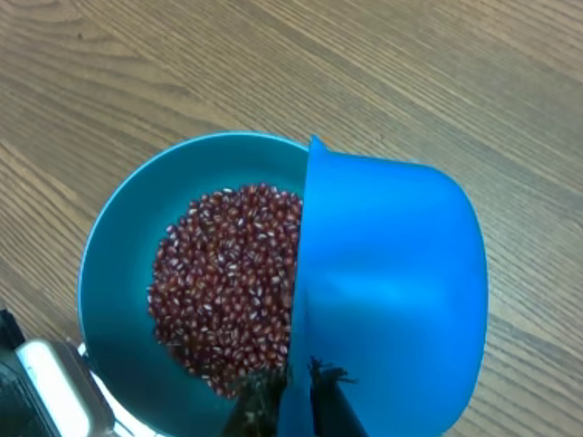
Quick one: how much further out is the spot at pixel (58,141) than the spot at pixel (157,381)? The spot at pixel (58,141) sits 11.0 cm further back.
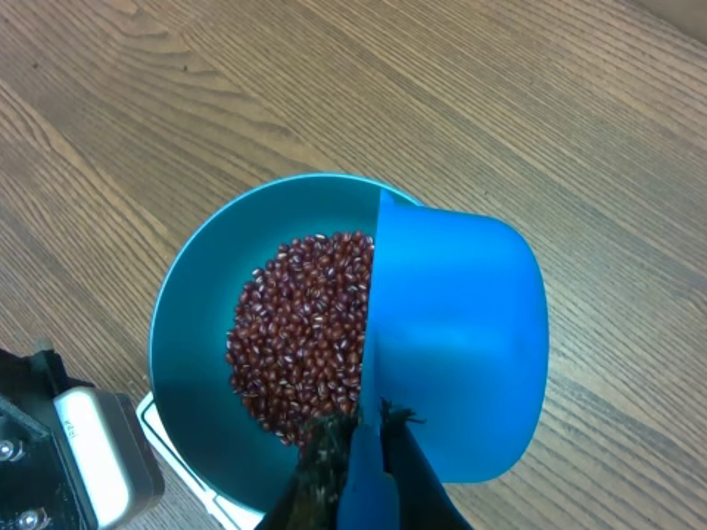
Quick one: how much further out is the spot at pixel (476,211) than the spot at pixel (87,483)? The spot at pixel (476,211) sits 20.2 cm further back.
